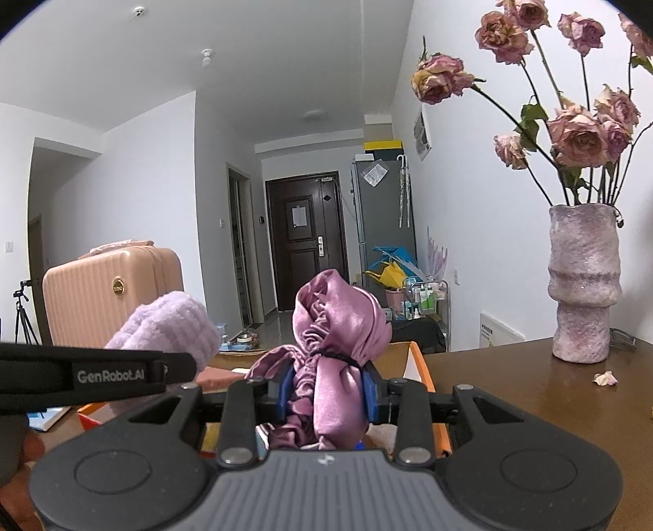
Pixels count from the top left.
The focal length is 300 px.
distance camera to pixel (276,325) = 157.5 in
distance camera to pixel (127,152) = 96.4 in
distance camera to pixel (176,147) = 95.0 in
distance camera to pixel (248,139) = 153.5 in
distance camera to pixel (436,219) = 78.4 in
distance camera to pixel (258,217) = 166.7 in
